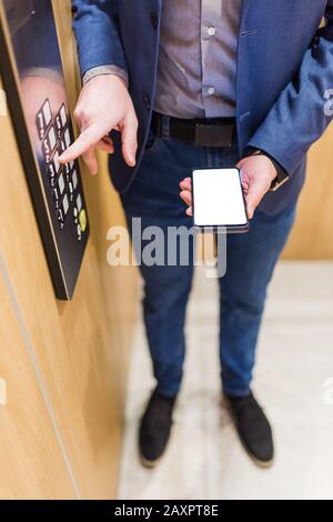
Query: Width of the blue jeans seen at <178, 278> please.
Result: 36 cm.
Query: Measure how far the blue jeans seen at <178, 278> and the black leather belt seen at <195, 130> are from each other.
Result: 46 cm.
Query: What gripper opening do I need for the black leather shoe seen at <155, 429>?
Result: 9 cm.
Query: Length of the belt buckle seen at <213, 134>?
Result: 8 cm.
